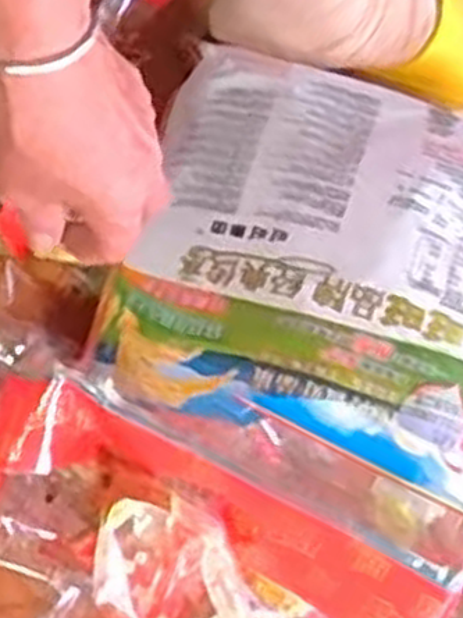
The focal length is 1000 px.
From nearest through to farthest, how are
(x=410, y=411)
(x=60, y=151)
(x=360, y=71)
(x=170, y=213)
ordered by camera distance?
(x=60, y=151) → (x=410, y=411) → (x=170, y=213) → (x=360, y=71)

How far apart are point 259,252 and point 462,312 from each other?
108mm

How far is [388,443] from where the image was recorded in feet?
1.624

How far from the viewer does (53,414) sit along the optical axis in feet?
1.632

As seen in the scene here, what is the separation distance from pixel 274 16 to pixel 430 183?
0.433 feet

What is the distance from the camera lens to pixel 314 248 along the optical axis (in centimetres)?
53.2

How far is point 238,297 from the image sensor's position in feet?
1.728

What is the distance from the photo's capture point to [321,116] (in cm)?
56.9

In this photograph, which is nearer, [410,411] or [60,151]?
[60,151]

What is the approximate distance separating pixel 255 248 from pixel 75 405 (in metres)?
0.127

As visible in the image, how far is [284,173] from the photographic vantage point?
0.556 metres

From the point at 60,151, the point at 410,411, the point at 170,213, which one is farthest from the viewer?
the point at 170,213

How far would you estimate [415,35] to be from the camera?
61.5cm

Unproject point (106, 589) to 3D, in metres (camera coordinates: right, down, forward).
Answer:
(-0.065, 0.144, 0.513)

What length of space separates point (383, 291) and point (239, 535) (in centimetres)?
14.7

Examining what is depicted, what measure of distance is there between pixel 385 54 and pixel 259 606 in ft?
1.074

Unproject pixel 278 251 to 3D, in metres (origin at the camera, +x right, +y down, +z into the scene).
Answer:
(0.025, -0.031, 0.535)

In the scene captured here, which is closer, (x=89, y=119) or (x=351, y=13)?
(x=89, y=119)

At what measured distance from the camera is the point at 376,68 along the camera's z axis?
61.2 cm

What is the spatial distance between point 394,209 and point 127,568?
0.234 metres

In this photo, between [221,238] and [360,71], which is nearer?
[221,238]

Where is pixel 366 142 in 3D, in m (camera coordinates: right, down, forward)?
(0.073, -0.091, 0.558)

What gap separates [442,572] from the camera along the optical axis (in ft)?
1.707
